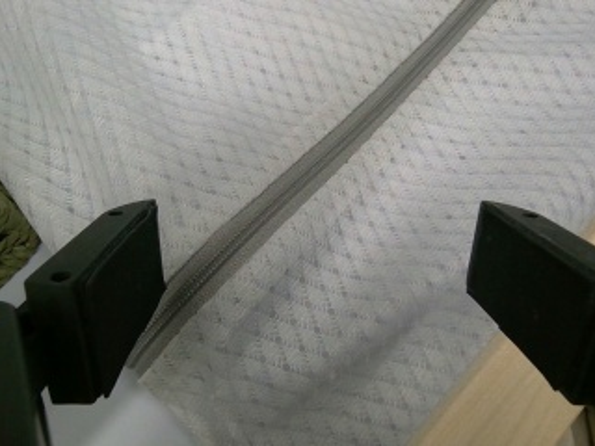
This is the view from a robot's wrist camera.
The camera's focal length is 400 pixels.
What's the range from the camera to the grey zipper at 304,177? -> ~137 millimetres.
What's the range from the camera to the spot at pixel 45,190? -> ~119 millimetres.
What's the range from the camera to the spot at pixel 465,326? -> ~128 millimetres.
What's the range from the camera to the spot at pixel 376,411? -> ~120 millimetres.
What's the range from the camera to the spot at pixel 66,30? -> ~143 millimetres.
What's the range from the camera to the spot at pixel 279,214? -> ~133 millimetres.
